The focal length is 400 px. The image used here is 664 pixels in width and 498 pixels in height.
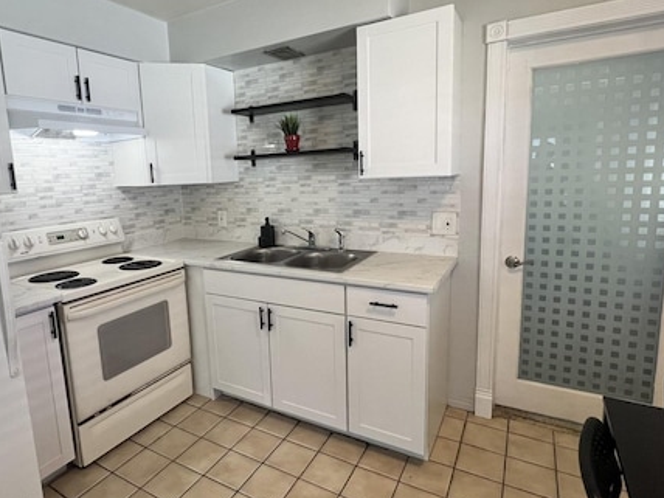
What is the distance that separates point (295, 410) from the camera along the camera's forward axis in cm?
228

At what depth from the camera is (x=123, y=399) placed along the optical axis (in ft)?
6.84

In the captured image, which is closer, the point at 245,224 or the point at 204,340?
the point at 204,340

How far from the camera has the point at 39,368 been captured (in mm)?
1671

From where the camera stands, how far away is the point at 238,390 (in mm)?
2432

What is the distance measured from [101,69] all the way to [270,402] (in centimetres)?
220

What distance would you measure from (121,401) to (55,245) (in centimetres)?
99

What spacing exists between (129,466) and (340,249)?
65.6 inches

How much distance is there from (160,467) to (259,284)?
3.40ft

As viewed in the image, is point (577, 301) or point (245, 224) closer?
point (577, 301)

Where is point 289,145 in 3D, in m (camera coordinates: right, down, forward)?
(-0.29, -0.66, 2.51)

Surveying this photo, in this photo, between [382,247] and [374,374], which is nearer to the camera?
[374,374]

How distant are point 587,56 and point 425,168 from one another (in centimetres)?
89

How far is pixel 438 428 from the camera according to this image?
90.9 inches

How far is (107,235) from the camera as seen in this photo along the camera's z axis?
2503 mm

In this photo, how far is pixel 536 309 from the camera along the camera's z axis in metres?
2.36

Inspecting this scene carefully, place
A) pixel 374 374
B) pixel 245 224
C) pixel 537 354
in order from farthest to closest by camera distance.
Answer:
pixel 245 224, pixel 537 354, pixel 374 374

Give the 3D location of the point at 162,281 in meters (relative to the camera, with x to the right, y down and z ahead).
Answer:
(-1.01, 0.19, 2.26)

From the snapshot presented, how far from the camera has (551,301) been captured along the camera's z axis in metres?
2.32

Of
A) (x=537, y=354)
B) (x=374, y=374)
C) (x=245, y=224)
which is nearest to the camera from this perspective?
(x=374, y=374)

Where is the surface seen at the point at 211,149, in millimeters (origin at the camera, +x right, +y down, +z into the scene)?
(-813, -662, 2558)

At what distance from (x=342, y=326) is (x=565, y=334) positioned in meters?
1.21

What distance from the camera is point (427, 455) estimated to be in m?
2.07
